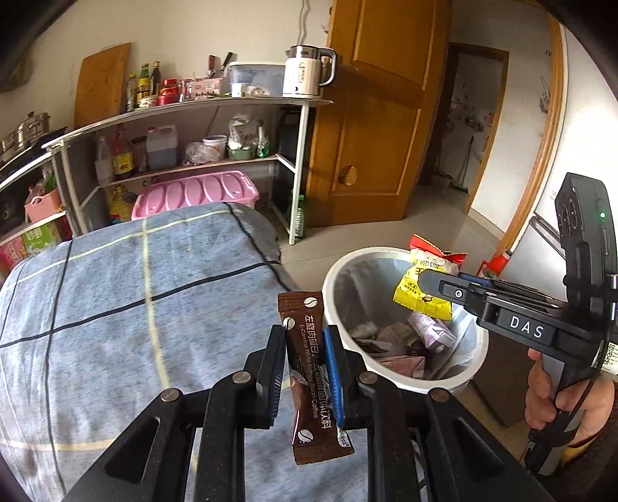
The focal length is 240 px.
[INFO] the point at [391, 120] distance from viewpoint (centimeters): 106.5
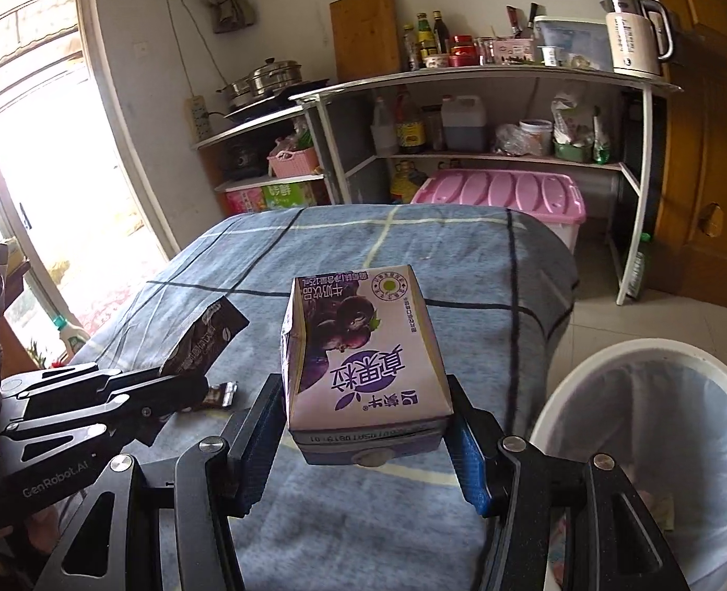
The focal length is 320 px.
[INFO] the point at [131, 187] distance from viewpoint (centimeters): 111.1
